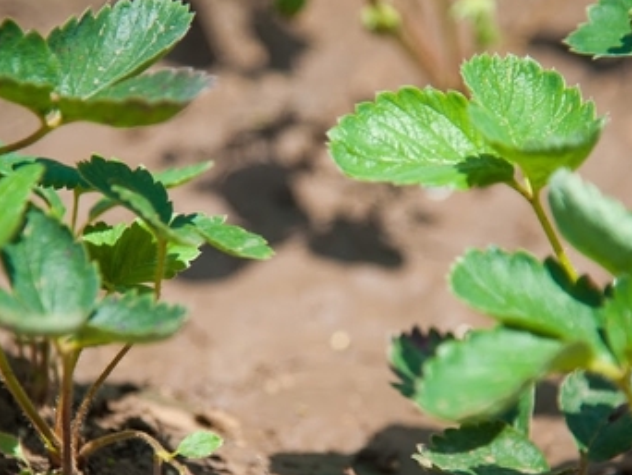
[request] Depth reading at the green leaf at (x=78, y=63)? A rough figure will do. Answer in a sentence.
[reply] The green leaf at (x=78, y=63) sits about 29 centimetres away.
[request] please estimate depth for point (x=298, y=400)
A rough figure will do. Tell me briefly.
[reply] Roughly 42 centimetres.
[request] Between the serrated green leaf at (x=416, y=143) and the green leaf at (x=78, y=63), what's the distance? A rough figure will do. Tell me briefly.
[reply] Somewhere around 7 centimetres.
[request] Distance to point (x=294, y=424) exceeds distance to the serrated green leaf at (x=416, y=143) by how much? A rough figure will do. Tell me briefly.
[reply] About 10 centimetres.
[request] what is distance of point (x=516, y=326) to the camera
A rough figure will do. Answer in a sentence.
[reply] It's roughly 26 centimetres from the lens.
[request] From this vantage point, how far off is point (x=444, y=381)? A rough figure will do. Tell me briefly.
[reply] Approximately 25 centimetres.
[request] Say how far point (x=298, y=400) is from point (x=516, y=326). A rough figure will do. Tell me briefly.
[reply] Just about 16 centimetres.
